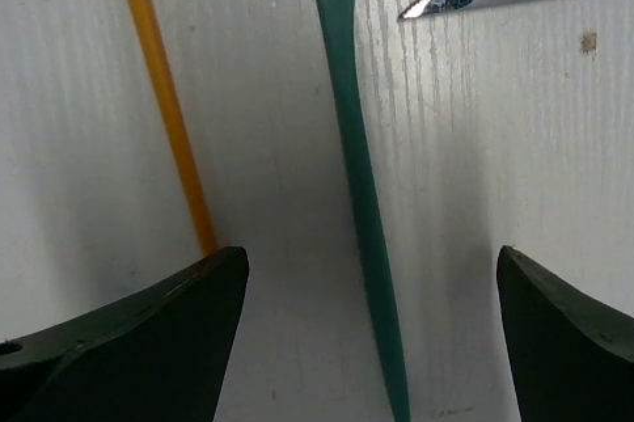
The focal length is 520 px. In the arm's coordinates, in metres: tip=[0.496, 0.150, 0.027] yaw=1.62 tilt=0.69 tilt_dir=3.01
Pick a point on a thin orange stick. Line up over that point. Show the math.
Thin orange stick: pixel (153, 50)
Going straight down, the gripper lands at: (367, 251)
Gap right in the image ≈ -0.058 m
Gap up in the image ≈ 0.059 m
Image right, in the arm's axes = (cos(yaw), sin(yaw)) = (cos(1.62), sin(1.62)) = (-0.049, 0.999)
Image up, in the arm's axes = (-sin(yaw), cos(yaw)) = (-0.999, -0.049)
Move = gap right × image right + gap up × image up = -0.058 × (-0.049, 0.999) + 0.059 × (-0.999, -0.049) = (-0.056, -0.061) m
Goal = tip + move = (0.496, 0.150) + (-0.056, -0.061) = (0.440, 0.089) m
Length of the move = √((-0.056)² + (-0.061)²) = 0.083 m
Lined up before the move (within 0.02 m)? 0.083 ≥ 0.02, so no
